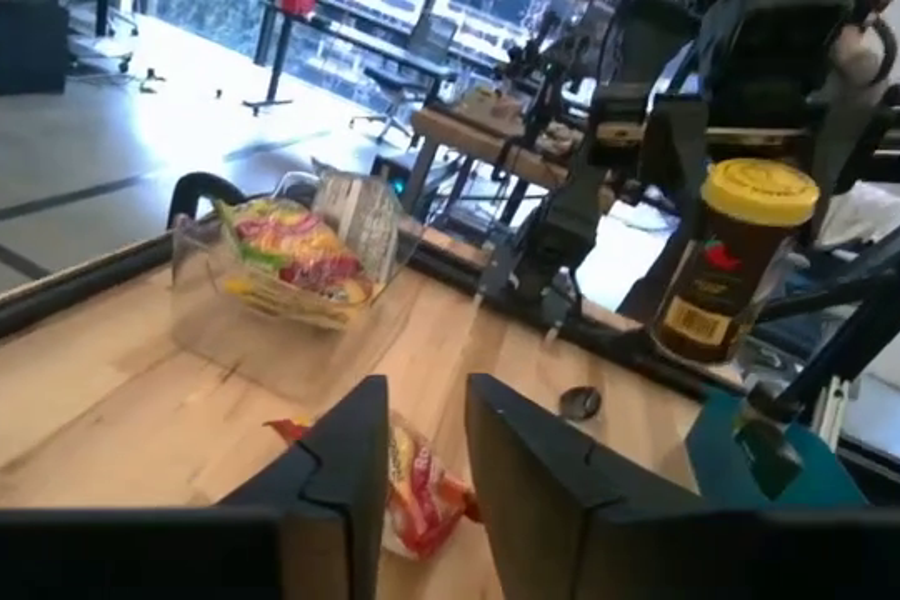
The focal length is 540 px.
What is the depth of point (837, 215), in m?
3.165
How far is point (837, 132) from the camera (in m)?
0.281
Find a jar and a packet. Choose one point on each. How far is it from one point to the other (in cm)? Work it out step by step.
Jar: at (757, 194), depth ≈ 25.8 cm
Packet: at (432, 499), depth ≈ 36.0 cm
Difference across the image ≈ 23.6 cm
Depth difference = 36.0 − 25.8 = 10.2 cm
Distance = √(difference across the image² + depth difference²) = √(23.6² + 10.2²) = 25.7 cm
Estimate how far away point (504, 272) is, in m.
0.781
